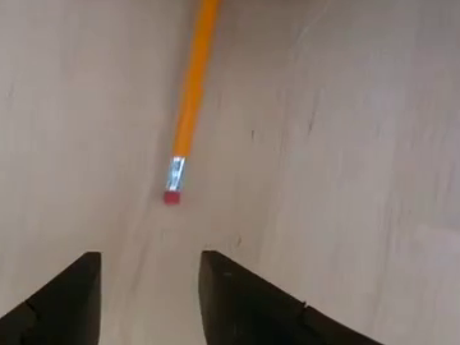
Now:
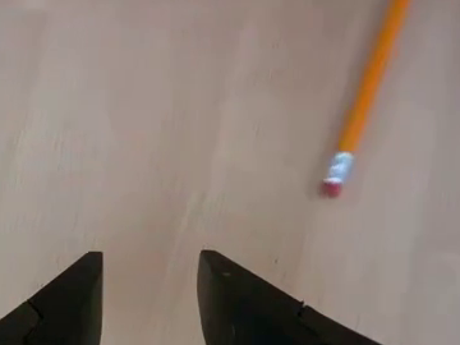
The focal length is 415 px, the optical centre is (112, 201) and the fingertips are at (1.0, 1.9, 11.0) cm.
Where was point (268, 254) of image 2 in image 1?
[230, 237]
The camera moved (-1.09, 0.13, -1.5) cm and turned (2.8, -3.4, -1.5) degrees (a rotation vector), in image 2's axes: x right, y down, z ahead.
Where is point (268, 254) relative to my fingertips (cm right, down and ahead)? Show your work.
Match in image 1: (230, 237)
Lens distortion: small, but the shift is too small to rely on once the turn is undone
Depth ~ 18.3 cm
Right of the camera = (x - centre x) * depth / focal length = (268 - 112) * 18.3 / 415 = 6.9 cm
Down from the camera = (y - centre y) * depth / focal length = (254 - 201) * 18.3 / 415 = 2.3 cm
From the fingertips = (right, down, depth) - fingertips = (6.9, 2.3, 18.3) - (1.0, 1.9, 11.0) = (5.9, 0.4, 7.3) cm
Would closing now pinch that exact spot? no
